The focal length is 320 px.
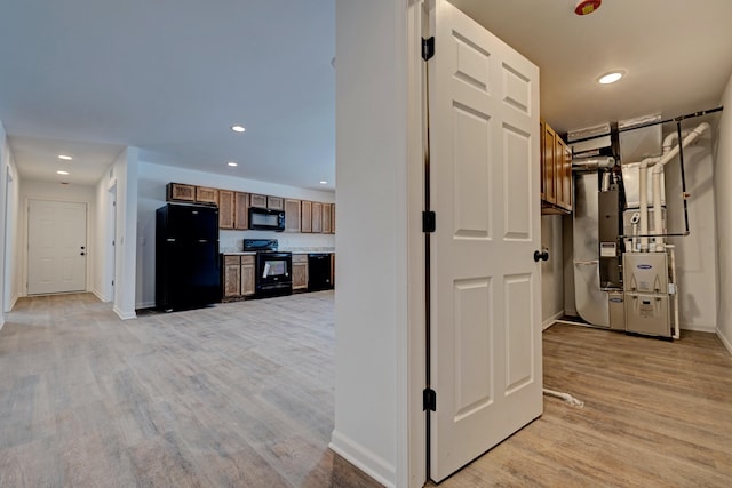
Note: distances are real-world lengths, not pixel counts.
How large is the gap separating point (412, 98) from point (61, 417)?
2.56 m

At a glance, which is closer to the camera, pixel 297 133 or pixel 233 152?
pixel 297 133

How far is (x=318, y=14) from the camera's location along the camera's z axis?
1982 mm

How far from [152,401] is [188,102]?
8.70 feet

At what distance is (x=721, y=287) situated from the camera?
3424mm

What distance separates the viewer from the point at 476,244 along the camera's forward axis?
1472mm

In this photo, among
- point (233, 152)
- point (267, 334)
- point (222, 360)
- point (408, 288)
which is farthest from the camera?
point (233, 152)

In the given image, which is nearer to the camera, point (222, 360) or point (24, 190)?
point (222, 360)

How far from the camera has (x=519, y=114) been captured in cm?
174

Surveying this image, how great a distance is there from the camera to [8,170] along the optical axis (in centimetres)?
446

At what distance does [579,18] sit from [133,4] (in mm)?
2673

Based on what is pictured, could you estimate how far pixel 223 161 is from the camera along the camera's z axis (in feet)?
17.3

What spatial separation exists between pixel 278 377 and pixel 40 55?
2938 mm

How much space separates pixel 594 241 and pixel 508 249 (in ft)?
10.4

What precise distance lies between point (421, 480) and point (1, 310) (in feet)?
17.2

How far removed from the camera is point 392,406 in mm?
1295

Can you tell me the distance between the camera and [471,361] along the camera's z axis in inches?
57.0

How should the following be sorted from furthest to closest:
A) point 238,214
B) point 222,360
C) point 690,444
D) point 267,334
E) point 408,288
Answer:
point 238,214, point 267,334, point 222,360, point 690,444, point 408,288

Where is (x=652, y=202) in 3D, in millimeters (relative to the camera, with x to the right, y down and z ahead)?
(3160, -454, 3582)

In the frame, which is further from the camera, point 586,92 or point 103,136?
point 103,136

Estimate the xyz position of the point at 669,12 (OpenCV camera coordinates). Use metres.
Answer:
(1.82, -1.39, 1.95)

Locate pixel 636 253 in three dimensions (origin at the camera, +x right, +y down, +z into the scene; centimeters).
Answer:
(302, 10, 362)

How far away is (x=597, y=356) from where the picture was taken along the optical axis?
2910 mm
